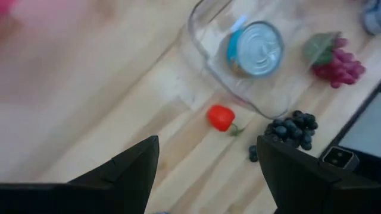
Q1. Say how far the tool tip is from the small red fruit at column 221, row 116. Report lengths in mm. Roughly is fine.
A1. The gap is 196 mm.

